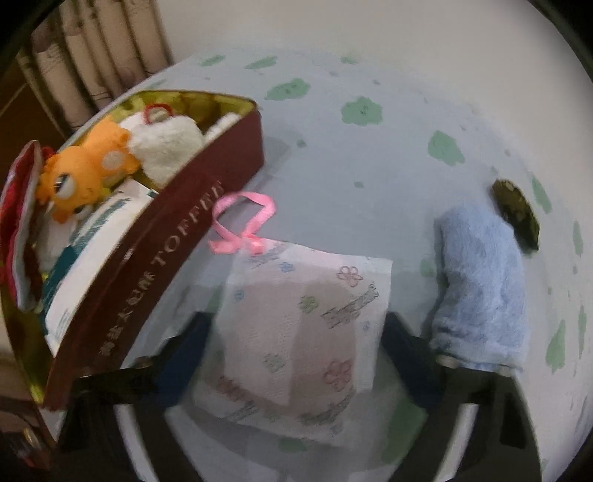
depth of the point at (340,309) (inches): 4.6
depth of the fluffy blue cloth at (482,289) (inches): 3.5
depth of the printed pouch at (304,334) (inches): 4.4
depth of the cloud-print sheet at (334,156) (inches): 6.7
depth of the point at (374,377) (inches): 3.9
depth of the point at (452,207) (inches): 5.9
